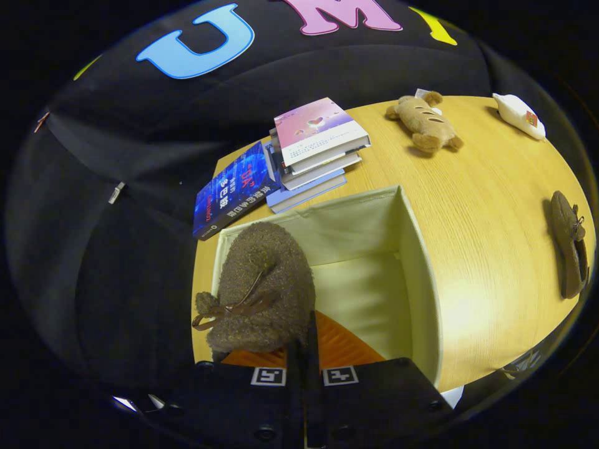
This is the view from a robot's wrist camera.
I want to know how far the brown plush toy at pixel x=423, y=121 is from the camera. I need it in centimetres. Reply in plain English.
The estimated depth of the brown plush toy at pixel x=423, y=121 from the camera is 31.5 cm.
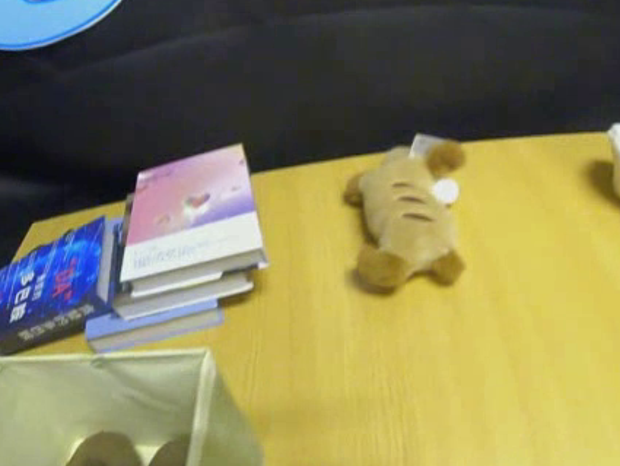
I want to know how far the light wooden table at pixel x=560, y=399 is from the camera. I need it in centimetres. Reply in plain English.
The estimated depth of the light wooden table at pixel x=560, y=399 from the camera is 38.0 cm.
